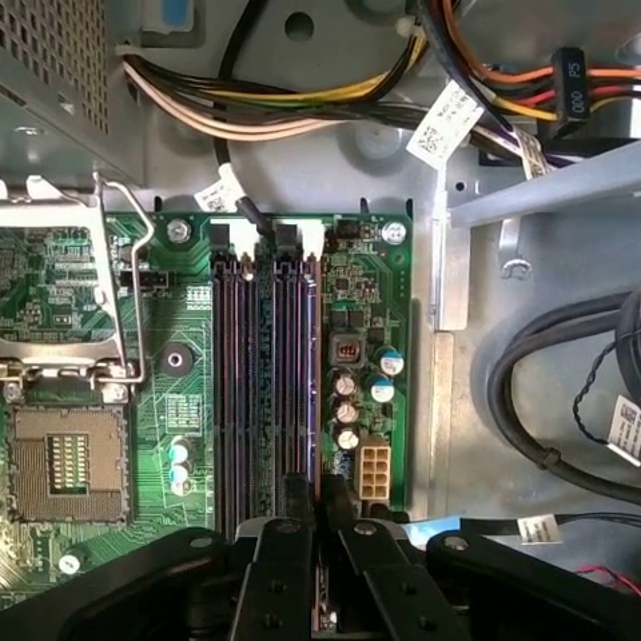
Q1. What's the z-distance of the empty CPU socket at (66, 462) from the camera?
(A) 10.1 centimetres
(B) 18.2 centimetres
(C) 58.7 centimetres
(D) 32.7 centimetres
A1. (B)

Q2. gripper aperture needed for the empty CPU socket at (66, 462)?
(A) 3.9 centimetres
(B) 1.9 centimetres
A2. (A)

